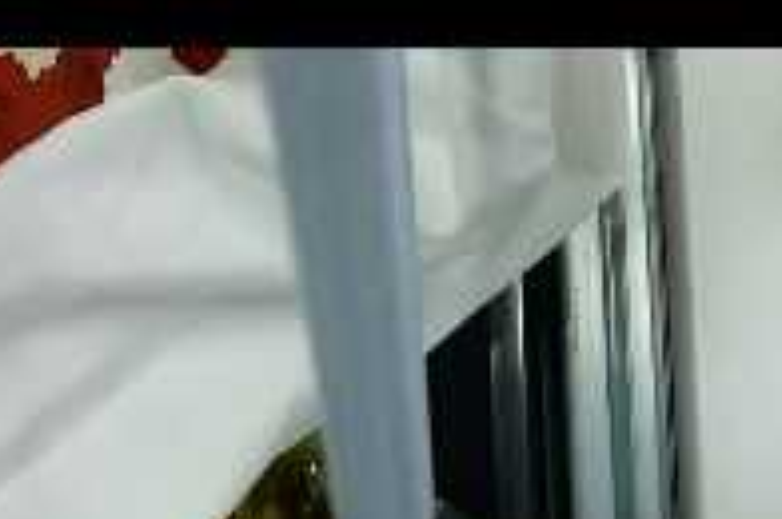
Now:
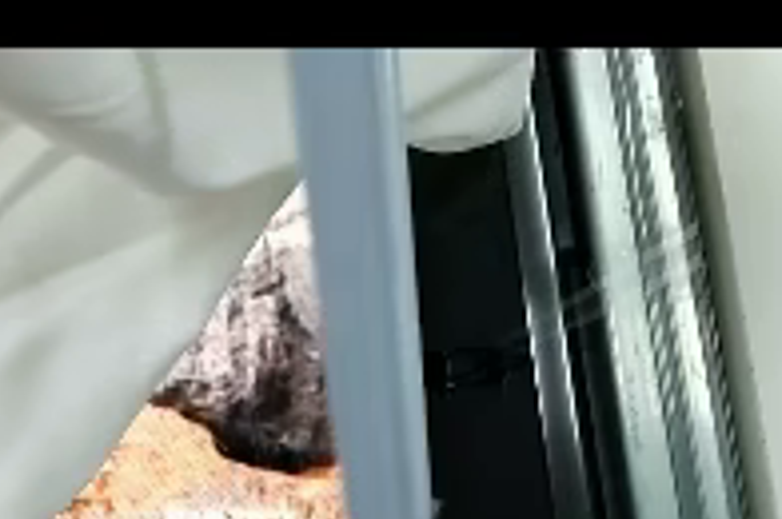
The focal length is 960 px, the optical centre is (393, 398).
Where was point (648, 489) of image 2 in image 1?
[583, 382]
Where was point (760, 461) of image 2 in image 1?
[690, 366]
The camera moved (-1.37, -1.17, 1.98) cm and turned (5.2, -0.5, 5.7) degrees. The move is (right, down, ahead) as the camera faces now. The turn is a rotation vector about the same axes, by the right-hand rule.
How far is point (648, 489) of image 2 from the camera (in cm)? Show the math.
Match in image 1: (583, 382)
Lens distortion: small
Without the rotation = (583, 382) rotated by (-5.2, 0.5, -5.7) degrees = (594, 450)
Shift in x = 594 - 648 = -54 px
Pixels from centre = 594 - 393 = 201 px
Depth = (focal length * move right - pixels from centre * move ahead) / shift = (960 * (-1.37) - 201 * 1.98) / (-54) = (-1315.2 - 397.98) / (-54) = -1713.18 / (-54) = 31.7 cm
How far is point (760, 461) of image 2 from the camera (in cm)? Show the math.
Match in image 1: (690, 366)
Lens distortion: small
Without the rotation = (690, 366) rotated by (-5.2, 0.5, -5.7) degrees = (699, 423)
Shift in x = 699 - 760 = -61 px
Pixels from centre = 699 - 393 = 306 px
Depth = (focal length * move right - pixels from centre * move ahead) / shift = (960 * (-1.37) - 306 * 1.98) / (-61) = (-1315.2 - 605.88) / (-61) = -1921.08 / (-61) = 31.5 cm
